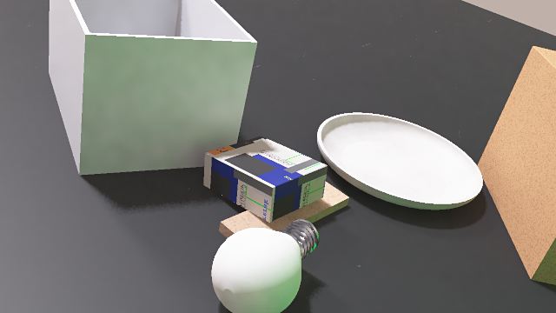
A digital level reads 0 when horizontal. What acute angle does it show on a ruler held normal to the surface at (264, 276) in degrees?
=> Approx. 40°.
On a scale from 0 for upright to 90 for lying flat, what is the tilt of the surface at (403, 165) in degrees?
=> Approx. 90°.
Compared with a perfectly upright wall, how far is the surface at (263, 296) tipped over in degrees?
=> Approx. 15°.
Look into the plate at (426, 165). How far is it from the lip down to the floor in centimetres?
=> Approx. 2.0 centimeters.
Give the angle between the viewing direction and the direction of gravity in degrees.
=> Approx. 60°.
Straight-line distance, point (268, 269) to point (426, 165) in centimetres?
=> Approx. 32.1 centimeters.
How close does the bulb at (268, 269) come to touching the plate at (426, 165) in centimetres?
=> Approx. 11.5 centimeters.
